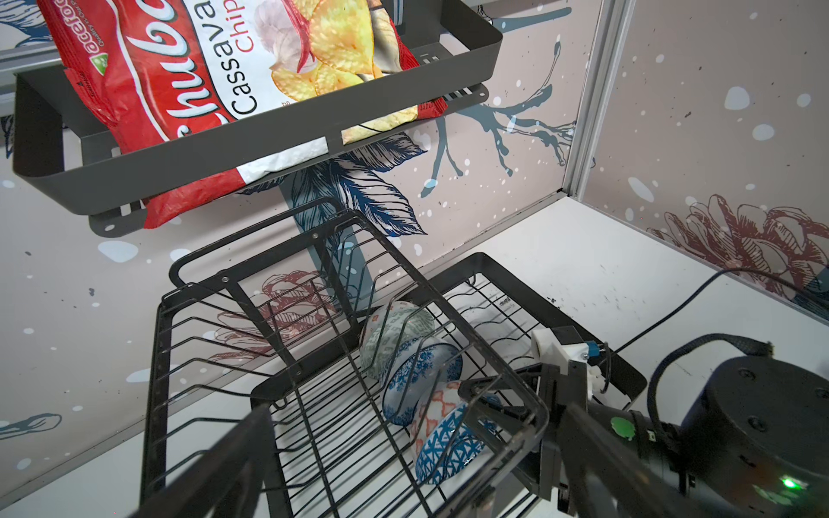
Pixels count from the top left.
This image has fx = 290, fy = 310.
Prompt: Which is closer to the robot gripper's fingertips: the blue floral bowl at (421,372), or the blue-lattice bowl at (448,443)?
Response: The blue-lattice bowl

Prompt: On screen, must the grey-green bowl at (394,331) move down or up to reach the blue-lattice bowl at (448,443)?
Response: Down

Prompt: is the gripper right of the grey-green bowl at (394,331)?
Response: Yes

